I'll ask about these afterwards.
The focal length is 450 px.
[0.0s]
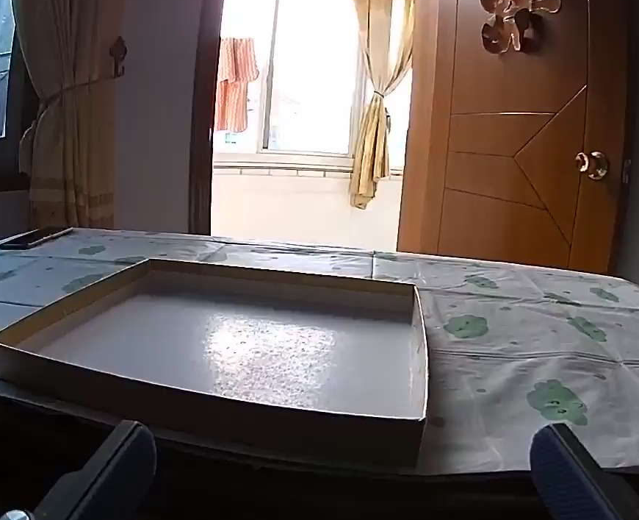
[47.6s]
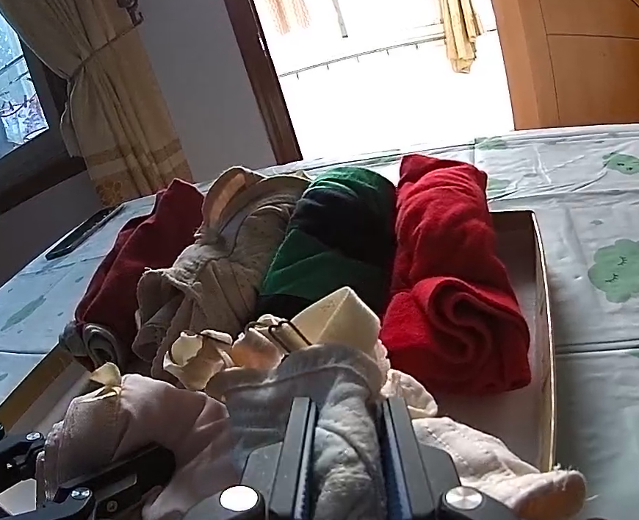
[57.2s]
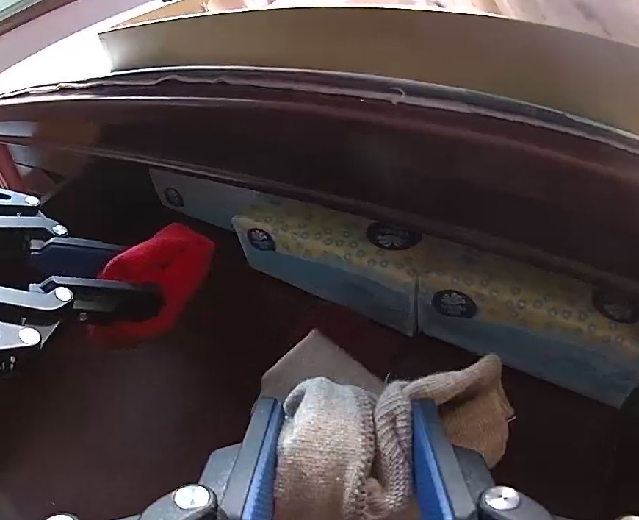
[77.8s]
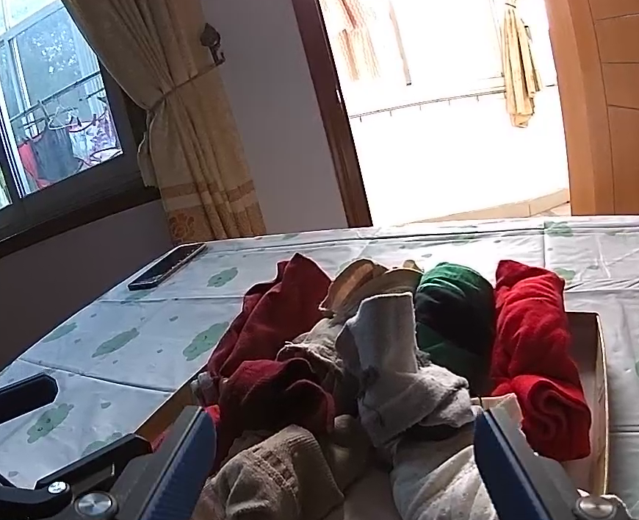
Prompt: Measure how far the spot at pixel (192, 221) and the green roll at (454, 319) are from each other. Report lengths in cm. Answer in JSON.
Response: {"answer_cm": 101.7}

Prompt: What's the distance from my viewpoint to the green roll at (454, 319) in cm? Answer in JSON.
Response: {"answer_cm": 29.0}

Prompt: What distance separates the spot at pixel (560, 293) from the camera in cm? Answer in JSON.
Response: {"answer_cm": 28.6}

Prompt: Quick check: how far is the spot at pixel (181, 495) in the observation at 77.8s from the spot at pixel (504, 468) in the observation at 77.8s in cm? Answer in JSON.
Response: {"answer_cm": 7.4}

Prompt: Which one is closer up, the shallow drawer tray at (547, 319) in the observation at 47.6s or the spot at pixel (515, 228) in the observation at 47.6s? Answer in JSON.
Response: {"answer": "shallow drawer tray at (547, 319) in the observation at 47.6s"}

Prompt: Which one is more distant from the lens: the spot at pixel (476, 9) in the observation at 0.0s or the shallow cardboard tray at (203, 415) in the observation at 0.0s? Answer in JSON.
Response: {"answer": "spot at pixel (476, 9) in the observation at 0.0s"}

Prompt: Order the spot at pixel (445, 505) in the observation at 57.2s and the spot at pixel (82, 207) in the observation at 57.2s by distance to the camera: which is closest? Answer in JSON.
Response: {"answer": "spot at pixel (445, 505) in the observation at 57.2s"}

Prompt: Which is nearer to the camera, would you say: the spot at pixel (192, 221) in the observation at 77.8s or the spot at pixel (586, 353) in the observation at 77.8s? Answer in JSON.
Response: {"answer": "spot at pixel (586, 353) in the observation at 77.8s"}

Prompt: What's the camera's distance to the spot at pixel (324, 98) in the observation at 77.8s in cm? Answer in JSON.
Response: {"answer_cm": 119.6}

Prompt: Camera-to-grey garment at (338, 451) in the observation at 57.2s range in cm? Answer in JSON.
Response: {"answer_cm": 10.1}

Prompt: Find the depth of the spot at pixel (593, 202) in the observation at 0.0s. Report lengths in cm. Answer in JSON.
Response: {"answer_cm": 98.1}

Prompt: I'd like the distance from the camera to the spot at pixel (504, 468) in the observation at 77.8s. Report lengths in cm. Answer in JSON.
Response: {"answer_cm": 9.1}

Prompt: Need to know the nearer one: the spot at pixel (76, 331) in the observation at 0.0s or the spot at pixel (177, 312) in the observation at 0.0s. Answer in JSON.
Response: {"answer": "spot at pixel (76, 331) in the observation at 0.0s"}

